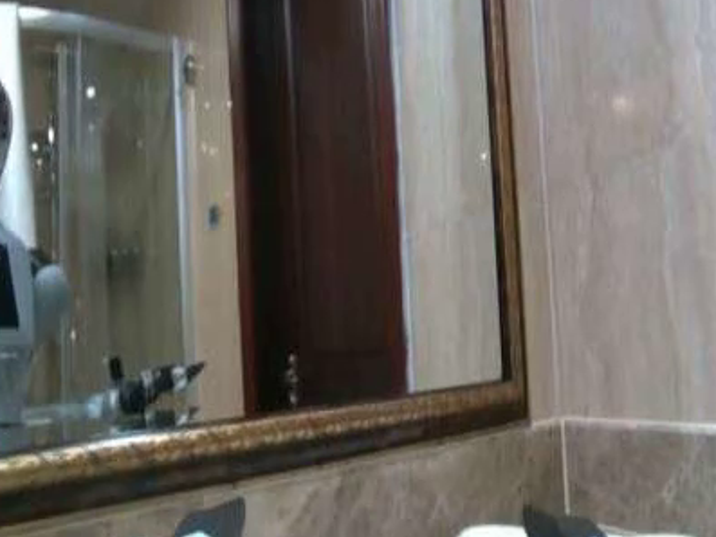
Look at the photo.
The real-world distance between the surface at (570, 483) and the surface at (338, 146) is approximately 0.90 m.
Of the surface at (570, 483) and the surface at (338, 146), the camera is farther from the surface at (338, 146).
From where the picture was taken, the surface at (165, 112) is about 2.16 m away.
